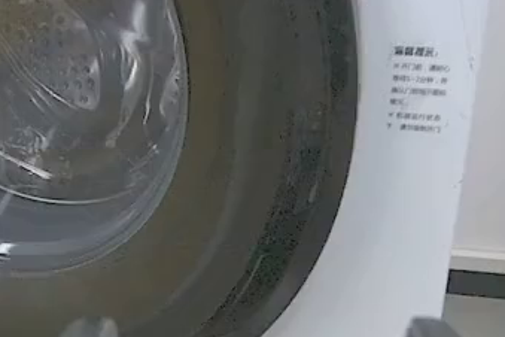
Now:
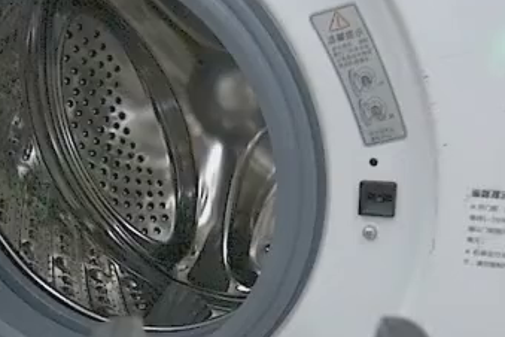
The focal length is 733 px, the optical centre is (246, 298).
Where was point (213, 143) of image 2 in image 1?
out of view
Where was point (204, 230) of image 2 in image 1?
[132, 95]
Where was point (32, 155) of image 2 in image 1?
out of view
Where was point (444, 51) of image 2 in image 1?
out of view
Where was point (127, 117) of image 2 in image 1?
out of view
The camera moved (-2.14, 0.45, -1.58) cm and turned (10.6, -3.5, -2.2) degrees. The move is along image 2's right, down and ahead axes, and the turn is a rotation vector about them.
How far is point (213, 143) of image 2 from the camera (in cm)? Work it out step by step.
Same point in image 1: out of view, so can't triangulate
Estimated depth ≈ 85.3 cm
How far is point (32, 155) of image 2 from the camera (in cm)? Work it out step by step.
Same point in image 1: out of view, so can't triangulate
Estimated depth ≈ 88.2 cm
